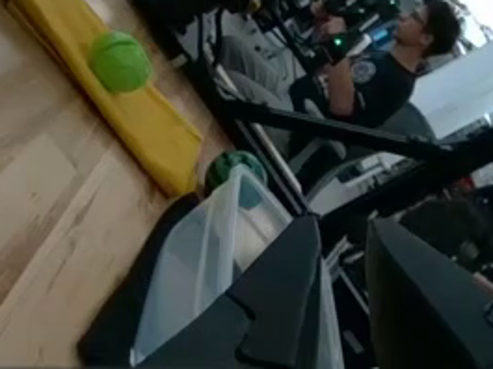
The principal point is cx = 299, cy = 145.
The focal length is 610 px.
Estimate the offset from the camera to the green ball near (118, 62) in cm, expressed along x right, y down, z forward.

(-14.8, -6.8, 49.5)

